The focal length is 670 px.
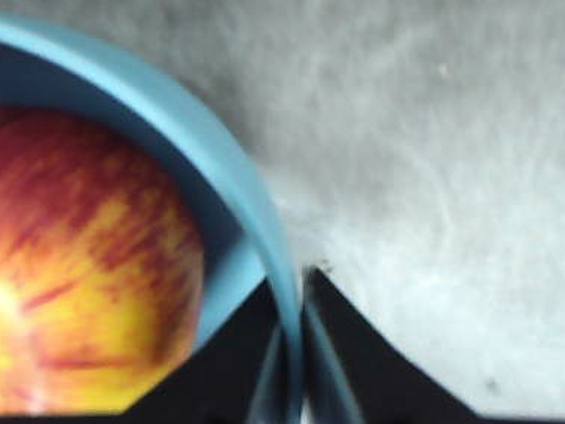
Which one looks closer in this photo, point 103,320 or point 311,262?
point 103,320

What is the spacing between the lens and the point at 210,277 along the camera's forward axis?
0.157m

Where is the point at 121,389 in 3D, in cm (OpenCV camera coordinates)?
(-2.8, 3.1, 12.1)

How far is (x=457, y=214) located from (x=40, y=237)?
0.093 metres

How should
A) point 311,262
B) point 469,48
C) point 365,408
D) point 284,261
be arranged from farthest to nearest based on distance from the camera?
point 311,262 > point 469,48 > point 284,261 > point 365,408

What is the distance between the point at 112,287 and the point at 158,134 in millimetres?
37

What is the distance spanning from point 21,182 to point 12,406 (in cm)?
3.8

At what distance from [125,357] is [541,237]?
98 mm

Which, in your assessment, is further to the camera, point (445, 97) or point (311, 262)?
point (311, 262)

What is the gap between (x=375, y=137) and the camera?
0.153 metres

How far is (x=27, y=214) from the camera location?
0.118m

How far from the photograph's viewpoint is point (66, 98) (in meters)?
0.141

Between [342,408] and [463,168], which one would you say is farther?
[463,168]

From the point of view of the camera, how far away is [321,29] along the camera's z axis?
0.143 metres

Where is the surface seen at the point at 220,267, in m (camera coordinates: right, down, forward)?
(-0.014, 0.013, 0.155)

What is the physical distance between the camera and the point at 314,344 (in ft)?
0.350

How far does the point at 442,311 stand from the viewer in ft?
0.564

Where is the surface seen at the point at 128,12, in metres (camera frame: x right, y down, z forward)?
(-0.035, -0.045, 0.149)

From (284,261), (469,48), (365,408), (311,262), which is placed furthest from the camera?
(311,262)

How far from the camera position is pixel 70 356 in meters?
0.117

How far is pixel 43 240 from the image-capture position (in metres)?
0.117
